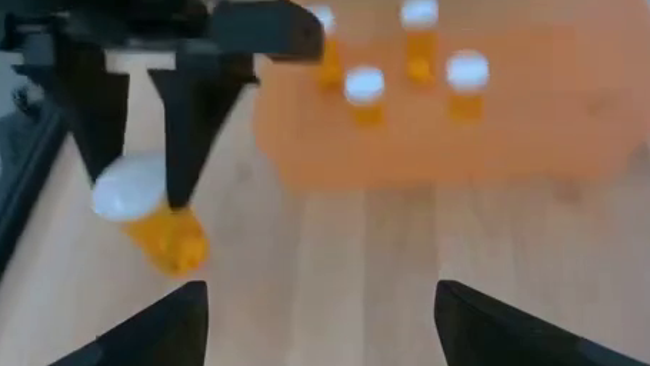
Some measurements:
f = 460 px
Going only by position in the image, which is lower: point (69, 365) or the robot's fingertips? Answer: Point (69, 365)
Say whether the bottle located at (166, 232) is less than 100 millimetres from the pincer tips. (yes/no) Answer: No
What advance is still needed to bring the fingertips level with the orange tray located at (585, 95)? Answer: 25.7 centimetres
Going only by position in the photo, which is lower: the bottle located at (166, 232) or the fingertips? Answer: The fingertips
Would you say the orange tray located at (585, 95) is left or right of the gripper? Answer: Right
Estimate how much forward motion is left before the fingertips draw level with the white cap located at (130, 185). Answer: 14.6 centimetres
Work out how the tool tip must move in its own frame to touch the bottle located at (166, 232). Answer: Left 8.3 centimetres, down 4.8 centimetres, forward 17.1 centimetres
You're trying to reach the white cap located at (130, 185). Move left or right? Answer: Left
